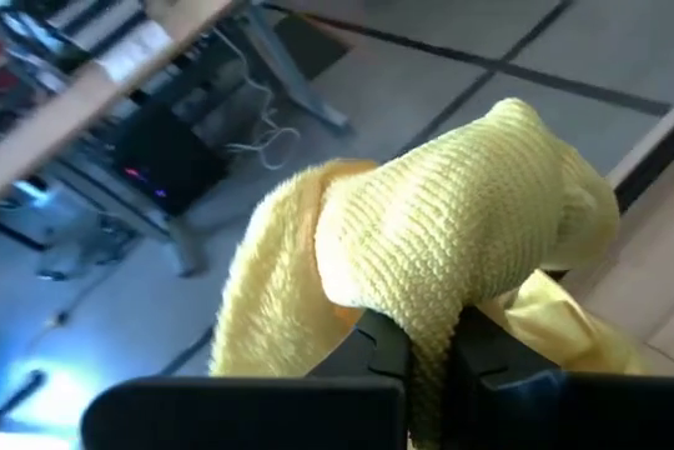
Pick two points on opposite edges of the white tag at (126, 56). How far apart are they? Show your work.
Actual span ≈ 31.4 cm
Edges: (107, 72), (163, 28)
Span in pixels = √((163 - 107)² + (72 - 28)²) = 71 px
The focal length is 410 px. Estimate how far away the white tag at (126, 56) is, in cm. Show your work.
Depth = focal length · actual span / span in pixels = 410 · 31.4 / 71 = 181.3 cm
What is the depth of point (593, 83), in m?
1.76
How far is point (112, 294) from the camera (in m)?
2.41
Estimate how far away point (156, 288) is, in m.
2.25
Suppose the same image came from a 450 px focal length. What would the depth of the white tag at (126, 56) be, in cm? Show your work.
Depth = focal length · actual span / span in pixels = 450 · 31.4 / 71 = 199.0 cm
